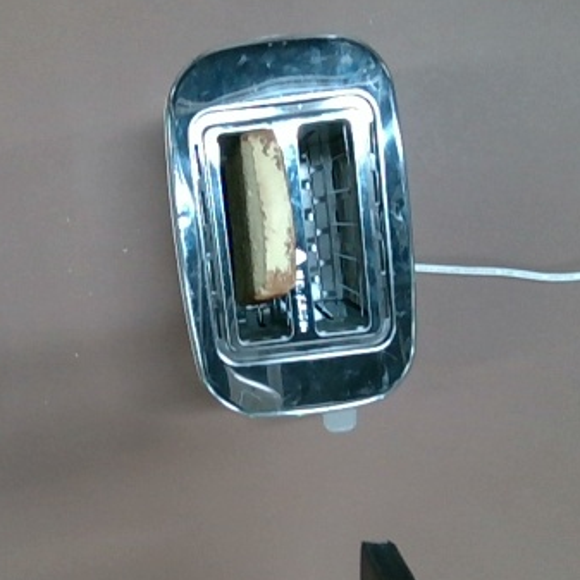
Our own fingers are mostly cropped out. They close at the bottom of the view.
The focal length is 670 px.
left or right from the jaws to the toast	right
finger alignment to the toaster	13 centimetres right; 9 centimetres up
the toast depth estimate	40 centimetres
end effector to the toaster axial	28 centimetres
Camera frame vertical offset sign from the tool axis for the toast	up
